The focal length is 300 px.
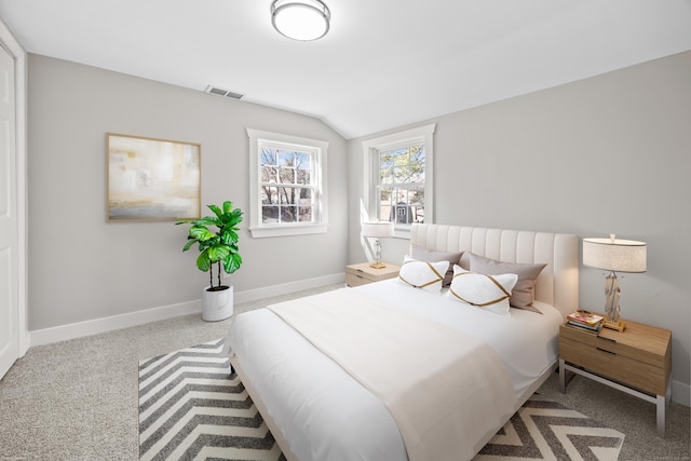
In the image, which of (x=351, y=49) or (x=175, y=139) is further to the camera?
(x=175, y=139)

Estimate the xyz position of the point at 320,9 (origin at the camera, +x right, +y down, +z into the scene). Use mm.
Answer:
(-172, -1503, 2029)

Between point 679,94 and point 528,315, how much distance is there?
180 cm

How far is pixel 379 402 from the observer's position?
1232mm

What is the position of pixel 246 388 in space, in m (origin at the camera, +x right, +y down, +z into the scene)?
(-0.65, 1.04, 1.97)

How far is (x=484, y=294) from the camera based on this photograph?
2.27 m

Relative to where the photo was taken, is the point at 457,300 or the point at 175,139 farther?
the point at 175,139

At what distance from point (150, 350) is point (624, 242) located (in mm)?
3931

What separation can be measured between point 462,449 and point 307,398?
2.37 ft

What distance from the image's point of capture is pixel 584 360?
1.98 m

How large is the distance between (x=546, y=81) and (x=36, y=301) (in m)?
5.01

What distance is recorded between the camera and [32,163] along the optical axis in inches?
106

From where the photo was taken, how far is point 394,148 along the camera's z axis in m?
4.29

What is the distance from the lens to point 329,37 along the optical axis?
2424 millimetres

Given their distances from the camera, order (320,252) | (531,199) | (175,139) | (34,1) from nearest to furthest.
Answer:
(34,1) < (531,199) < (175,139) < (320,252)

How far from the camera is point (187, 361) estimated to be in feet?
8.30

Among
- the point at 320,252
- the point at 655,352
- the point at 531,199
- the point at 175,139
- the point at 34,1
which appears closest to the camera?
the point at 655,352

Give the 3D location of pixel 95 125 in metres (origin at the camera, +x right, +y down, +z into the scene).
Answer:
(-2.47, -1.04, 2.96)

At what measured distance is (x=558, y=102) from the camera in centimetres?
259

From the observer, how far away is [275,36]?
2.42 meters

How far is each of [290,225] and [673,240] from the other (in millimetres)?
3828

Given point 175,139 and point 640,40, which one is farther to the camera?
point 175,139

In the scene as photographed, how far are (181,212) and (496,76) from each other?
3.55m
